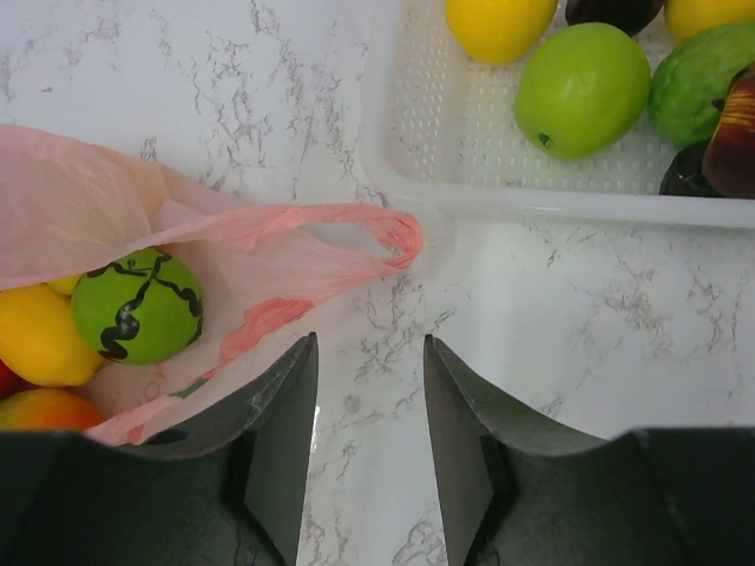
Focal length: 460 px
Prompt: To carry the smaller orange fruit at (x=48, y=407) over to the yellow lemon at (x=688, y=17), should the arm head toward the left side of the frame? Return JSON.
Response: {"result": "no"}

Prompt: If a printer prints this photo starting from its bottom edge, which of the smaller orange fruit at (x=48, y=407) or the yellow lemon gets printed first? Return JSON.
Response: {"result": "the smaller orange fruit"}

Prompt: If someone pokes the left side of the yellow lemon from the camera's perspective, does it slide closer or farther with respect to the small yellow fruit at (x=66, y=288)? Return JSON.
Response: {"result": "farther"}

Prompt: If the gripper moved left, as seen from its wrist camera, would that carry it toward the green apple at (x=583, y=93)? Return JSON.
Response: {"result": "no"}

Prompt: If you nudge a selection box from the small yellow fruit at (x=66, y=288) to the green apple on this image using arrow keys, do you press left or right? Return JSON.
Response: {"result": "right"}

